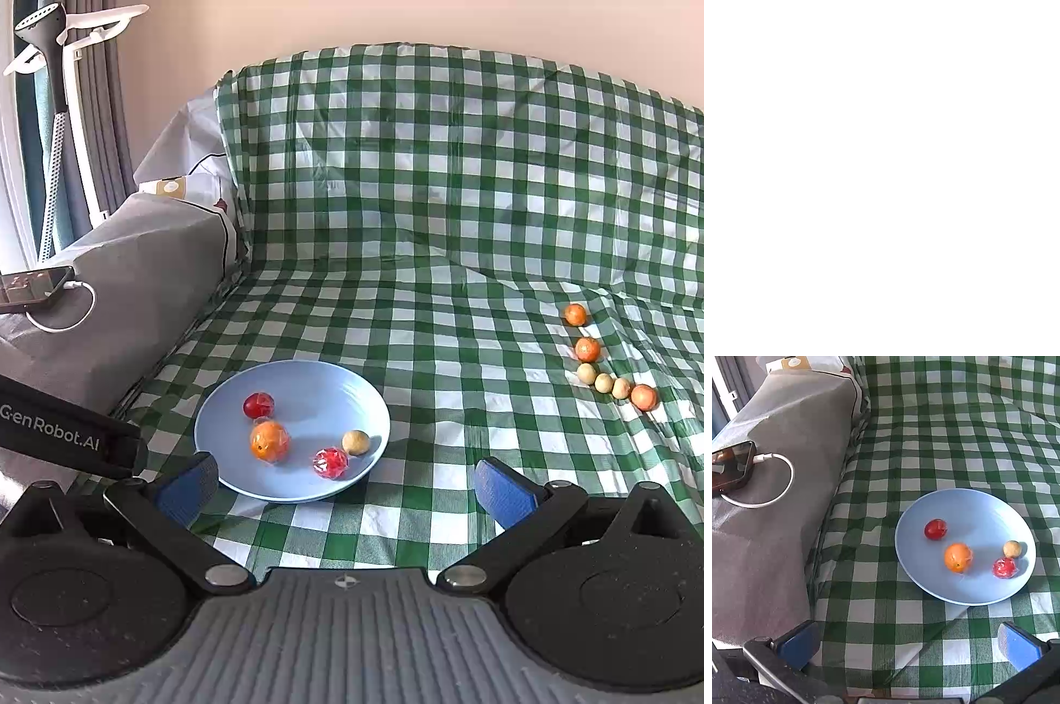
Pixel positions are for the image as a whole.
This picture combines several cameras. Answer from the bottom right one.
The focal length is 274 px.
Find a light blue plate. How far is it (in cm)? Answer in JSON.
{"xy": [977, 511], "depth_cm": 41.4}
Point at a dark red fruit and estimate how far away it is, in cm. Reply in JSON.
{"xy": [935, 529], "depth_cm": 37.4}
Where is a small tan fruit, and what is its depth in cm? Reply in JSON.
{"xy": [1011, 548], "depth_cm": 36.1}
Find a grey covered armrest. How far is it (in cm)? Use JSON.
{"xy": [746, 540], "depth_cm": 23.8}
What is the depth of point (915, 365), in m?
0.525
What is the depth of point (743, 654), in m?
0.082
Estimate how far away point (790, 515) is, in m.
0.286
